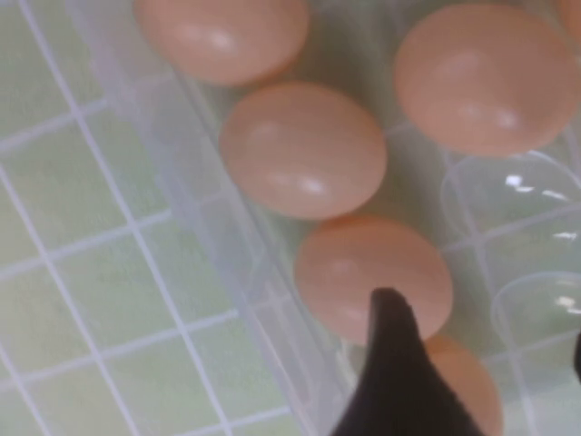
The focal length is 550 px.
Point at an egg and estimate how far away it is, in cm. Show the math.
Pixel: (303, 150)
Edge pixels: (230, 113), (377, 187)
Apparent span = sqrt((377 - 230)**2 + (187 - 113)**2) = 165 px
Actual span ~ 5.2 cm
Depth = focal length * actual span / apparent span = 550 * 5.2 / 165 = 17.3 cm
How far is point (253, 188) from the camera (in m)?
0.17
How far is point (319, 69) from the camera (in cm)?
19.4
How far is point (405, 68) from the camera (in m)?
0.16
